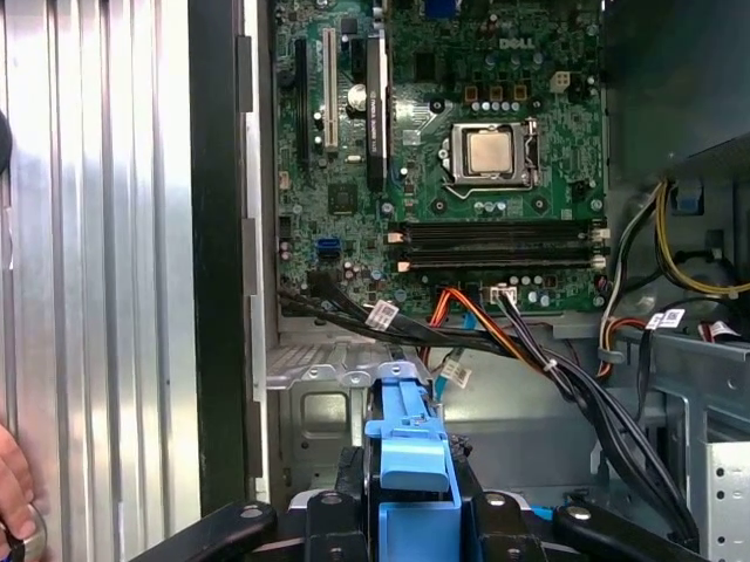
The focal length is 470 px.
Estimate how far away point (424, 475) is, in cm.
11.4
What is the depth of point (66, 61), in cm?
35.4
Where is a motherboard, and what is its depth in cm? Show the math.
Location: (441, 157)
Endpoints: (277, 159), (604, 154)
Size in pixels = √((604 - 277)² + (159 - 154)²) = 327 px
True size ≈ 24.3 cm
Depth = focal length · true size / size in pixels = 470 · 24.3 / 327 = 34.9 cm
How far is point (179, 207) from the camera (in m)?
0.36
